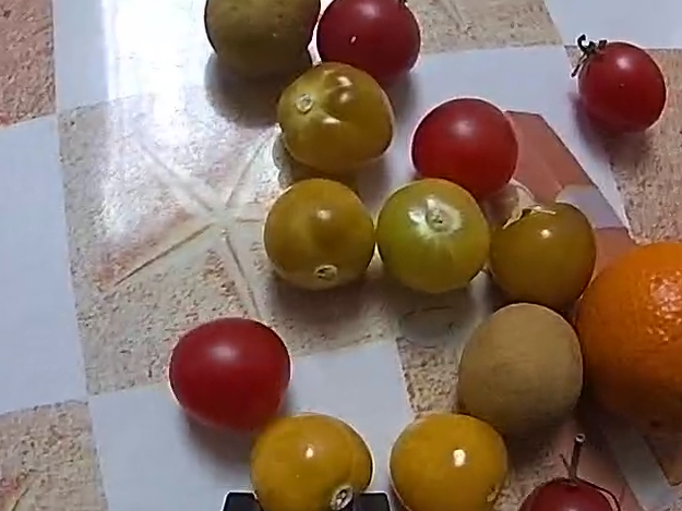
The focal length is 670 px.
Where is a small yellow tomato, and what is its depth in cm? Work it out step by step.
Location: (334, 116)
Edges: (285, 146), (383, 90)
Apparent size = sqrt((383 - 285)**2 + (146 - 90)**2) = 113 px
Physical size ~ 2.3 cm
Depth = focal length * physical size / apparent size = 670 * 2.3 / 113 = 13.6 cm
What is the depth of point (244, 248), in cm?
14.2
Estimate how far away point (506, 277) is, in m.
0.131
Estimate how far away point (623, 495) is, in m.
0.138
